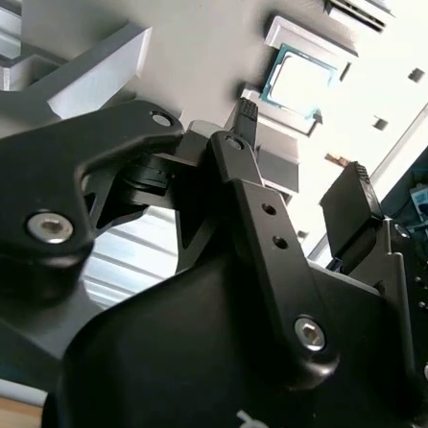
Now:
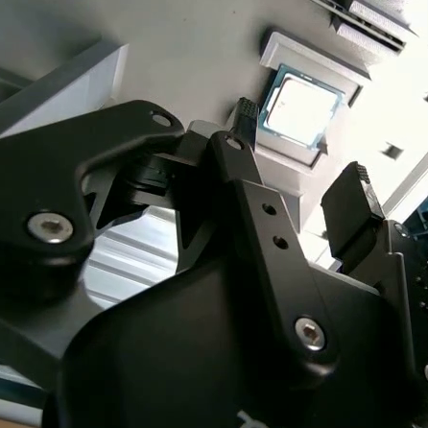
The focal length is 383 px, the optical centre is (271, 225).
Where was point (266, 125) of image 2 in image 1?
[269, 97]
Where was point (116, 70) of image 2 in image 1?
[141, 51]
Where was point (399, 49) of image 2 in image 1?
[381, 29]
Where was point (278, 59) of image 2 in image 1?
[280, 40]
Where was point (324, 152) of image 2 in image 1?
[320, 122]
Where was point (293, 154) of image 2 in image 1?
[292, 124]
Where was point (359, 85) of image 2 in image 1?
[348, 62]
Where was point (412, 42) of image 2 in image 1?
[391, 23]
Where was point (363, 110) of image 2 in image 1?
[352, 84]
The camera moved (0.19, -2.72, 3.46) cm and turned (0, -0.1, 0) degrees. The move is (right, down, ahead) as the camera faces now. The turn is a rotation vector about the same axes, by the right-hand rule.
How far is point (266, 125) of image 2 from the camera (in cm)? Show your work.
Match in image 1: (269, 97)
Lens distortion: small
With the camera's turn undone = (269, 97) rotated by (0, 0.1, 0) degrees = (270, 97)
Parallax in y = 97 - 125 = -28 px
Pixels from centre = 97 - 225 = -128 px
Depth = (focal length * move down - pixels from centre * move ahead) / parallax = (383 * (-2.72) - (-128) * 3.46) / (-28) = (-1041.76 - (-442.88)) / (-28) = -598.88 / (-28) = 21.4 cm
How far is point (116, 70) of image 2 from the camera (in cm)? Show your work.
Match in image 1: (141, 51)
Lens distortion: small
With the camera's turn undone = (141, 51) rotated by (0, 0.1, 0) degrees = (142, 51)
Parallax in x = 142 - 116 = 26 px
Pixels from centre = 142 - 271 = -129 px
Depth = (focal length * move right - pixels from centre * move ahead) / parallax = (383 * 0.19 - (-129) * 3.46) / 26 = (72.77 - (-446.34)) / 26 = 519.11 / 26 = 20.0 cm
